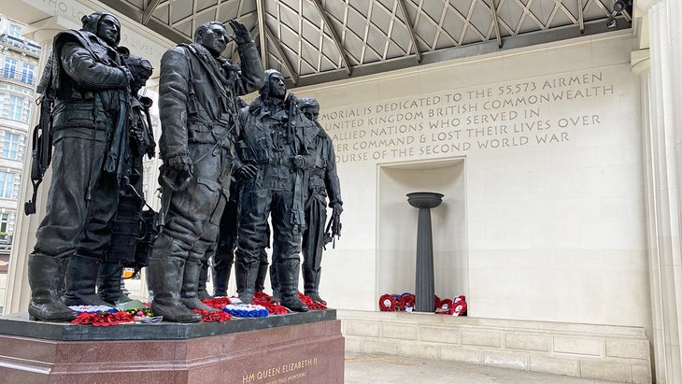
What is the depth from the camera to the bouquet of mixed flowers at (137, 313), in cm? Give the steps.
Opposite edges: (128, 313), (151, 312)
Actual size across the line of sight: about 20.9 cm
Size in the image = sqrt((151 - 128)^2 + (313 - 312)^2) = 23 px
Focal length: about 490 px
Depth = focal length * actual size / size in the image = 490 * 20.9 / 23 = 445.3 cm
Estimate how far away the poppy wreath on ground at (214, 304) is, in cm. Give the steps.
Opposite edges: (202, 302), (230, 301)
Actual size across the line of sight: about 29.2 cm
Size in the image = sqrt((230 - 202)^2 + (302 - 301)^2) = 28 px
Depth = focal length * actual size / size in the image = 490 * 29.2 / 28 = 511.0 cm
